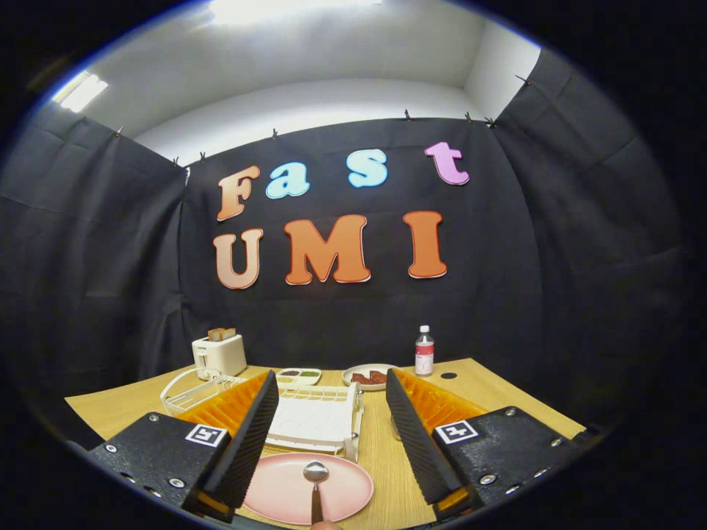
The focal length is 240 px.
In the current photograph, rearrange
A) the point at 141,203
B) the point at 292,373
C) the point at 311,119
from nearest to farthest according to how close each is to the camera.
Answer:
1. the point at 292,373
2. the point at 141,203
3. the point at 311,119

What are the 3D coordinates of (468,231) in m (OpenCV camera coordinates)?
(0.459, -0.154, 0.874)

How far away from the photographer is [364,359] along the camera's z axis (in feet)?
2.79

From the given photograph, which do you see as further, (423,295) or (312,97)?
(312,97)

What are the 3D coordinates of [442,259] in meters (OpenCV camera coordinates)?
(0.337, -0.026, 0.873)

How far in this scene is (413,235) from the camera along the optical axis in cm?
90.0

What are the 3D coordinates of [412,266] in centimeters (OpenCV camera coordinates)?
(21.9, 0.7, 88.3)

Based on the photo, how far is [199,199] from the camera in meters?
1.07

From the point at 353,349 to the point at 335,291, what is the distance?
262 millimetres

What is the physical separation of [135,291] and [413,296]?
120.7 centimetres

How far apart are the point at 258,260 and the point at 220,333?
408 millimetres

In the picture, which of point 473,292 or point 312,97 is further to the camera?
point 312,97

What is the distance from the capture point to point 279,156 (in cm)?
104.1

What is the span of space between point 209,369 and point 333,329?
18.98 inches

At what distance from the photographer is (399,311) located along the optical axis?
34.03 inches

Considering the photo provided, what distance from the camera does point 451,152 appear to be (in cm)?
93.4

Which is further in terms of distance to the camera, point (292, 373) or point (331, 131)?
point (331, 131)

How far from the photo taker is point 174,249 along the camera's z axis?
1.00 m

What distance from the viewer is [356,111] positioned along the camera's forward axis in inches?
42.20

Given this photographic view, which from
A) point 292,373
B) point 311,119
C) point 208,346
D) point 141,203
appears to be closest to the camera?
point 208,346

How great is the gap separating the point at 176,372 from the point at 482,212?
1387mm

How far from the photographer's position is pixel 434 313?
84.8 cm

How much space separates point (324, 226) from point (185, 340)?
942 millimetres
